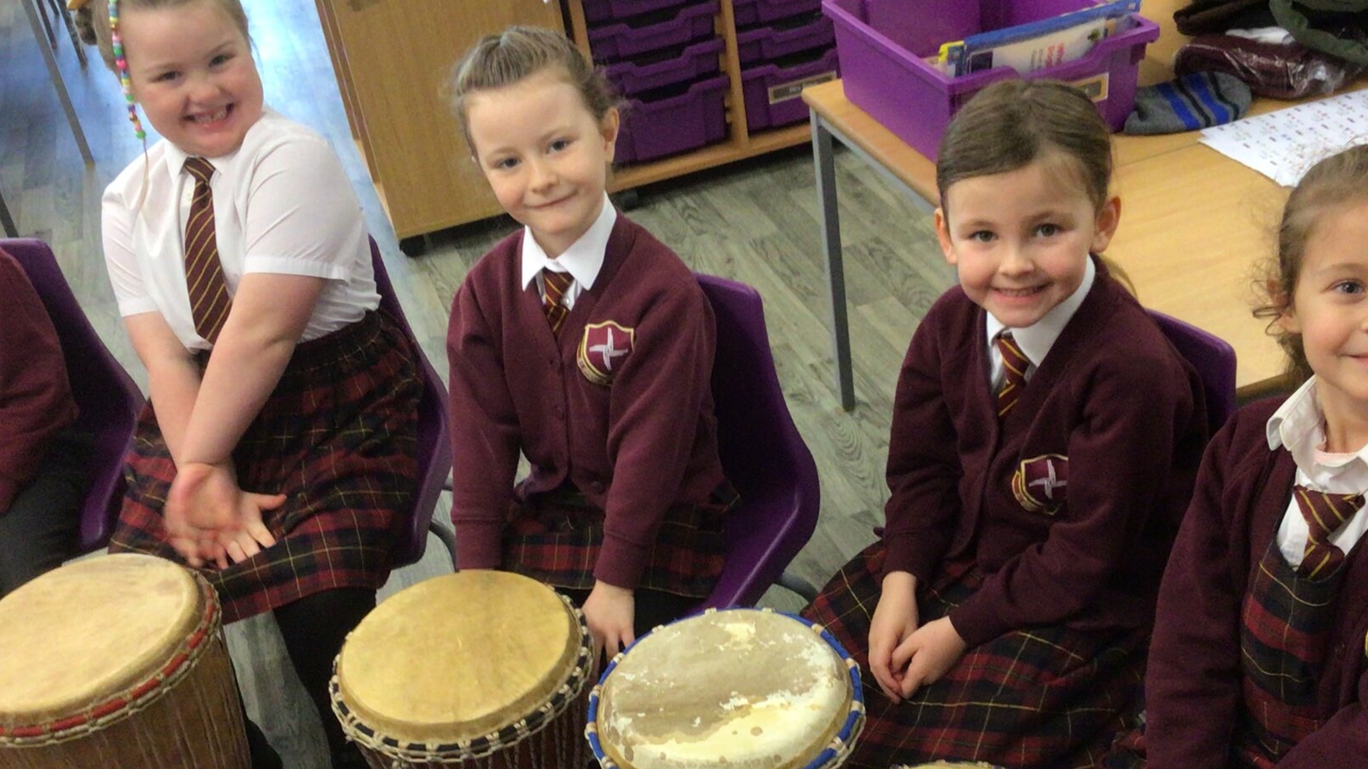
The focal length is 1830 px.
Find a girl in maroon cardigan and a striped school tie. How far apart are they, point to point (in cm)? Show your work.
Girl in maroon cardigan: pixel (1019, 465), depth ≈ 173.0 cm
Striped school tie: pixel (203, 256), depth ≈ 197.4 cm
Offset in the image plane ≈ 87.0 cm
Depth offset = 197.4 - 173.0 = 24.4 cm
Distance = sqrt(offset in the image plane^2 + depth offset^2) = sqrt(87.0^2 + 24.4^2) = 90.4 cm
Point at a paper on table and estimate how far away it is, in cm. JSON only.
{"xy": [1340, 129], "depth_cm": 209.8}
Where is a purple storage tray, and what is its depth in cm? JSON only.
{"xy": [963, 11], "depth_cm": 237.6}
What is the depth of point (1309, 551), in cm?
148.1
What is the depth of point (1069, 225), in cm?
164.1
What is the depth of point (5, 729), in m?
1.692
